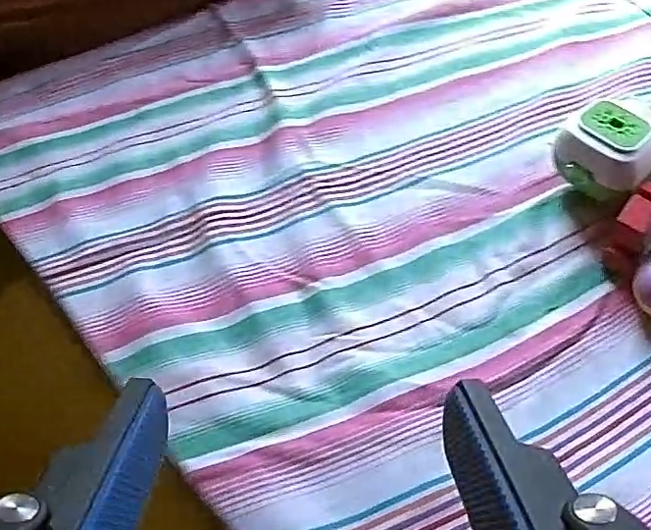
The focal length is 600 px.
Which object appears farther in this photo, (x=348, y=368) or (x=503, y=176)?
(x=503, y=176)

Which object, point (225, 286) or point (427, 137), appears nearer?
point (225, 286)

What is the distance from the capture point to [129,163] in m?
0.345

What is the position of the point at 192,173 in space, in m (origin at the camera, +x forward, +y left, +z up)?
(0.334, 0.075, 0.052)

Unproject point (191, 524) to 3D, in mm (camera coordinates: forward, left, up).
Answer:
(160, 38, -75)

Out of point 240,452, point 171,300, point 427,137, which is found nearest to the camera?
point 240,452

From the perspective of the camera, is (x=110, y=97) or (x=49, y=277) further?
(x=110, y=97)

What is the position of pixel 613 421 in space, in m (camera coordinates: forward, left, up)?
(0.224, -0.119, -0.066)

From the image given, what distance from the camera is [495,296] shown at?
0.887ft

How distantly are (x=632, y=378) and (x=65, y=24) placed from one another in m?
0.444

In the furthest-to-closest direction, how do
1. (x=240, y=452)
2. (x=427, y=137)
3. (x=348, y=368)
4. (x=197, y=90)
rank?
1. (x=197, y=90)
2. (x=427, y=137)
3. (x=348, y=368)
4. (x=240, y=452)

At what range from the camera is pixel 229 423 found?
23.8 centimetres

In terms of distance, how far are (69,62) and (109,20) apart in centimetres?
4.6

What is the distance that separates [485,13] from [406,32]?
2.94 inches

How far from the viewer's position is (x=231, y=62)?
0.403 metres

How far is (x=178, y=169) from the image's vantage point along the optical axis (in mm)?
338

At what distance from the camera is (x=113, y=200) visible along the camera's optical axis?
0.325 m

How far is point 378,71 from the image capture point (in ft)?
1.273

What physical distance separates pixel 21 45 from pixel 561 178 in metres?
0.400

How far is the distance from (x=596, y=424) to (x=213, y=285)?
184 millimetres

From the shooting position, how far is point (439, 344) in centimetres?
25.7

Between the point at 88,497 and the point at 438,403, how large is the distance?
0.591 feet

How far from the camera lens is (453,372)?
0.248 m
